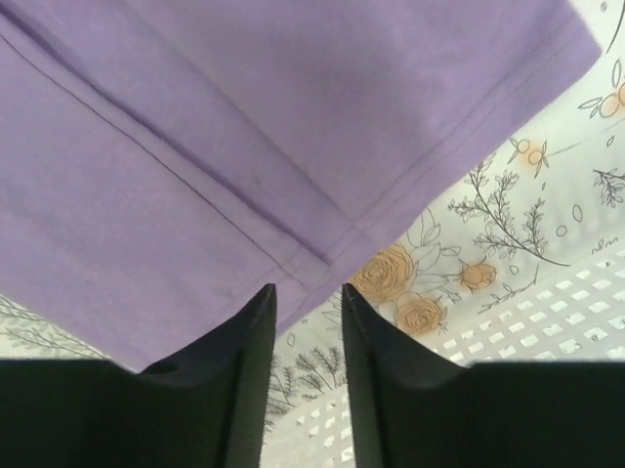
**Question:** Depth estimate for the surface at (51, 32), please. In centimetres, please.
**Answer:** About 14.4 centimetres

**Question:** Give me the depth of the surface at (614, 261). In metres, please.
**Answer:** About 0.207 metres

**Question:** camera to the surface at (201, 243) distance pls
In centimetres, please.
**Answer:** About 19.0 centimetres

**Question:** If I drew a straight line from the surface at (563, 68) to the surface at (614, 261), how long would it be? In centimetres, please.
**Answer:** About 10.6 centimetres

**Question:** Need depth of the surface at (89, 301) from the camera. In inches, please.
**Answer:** About 7.9 inches

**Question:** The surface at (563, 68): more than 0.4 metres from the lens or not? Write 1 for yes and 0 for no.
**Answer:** 0

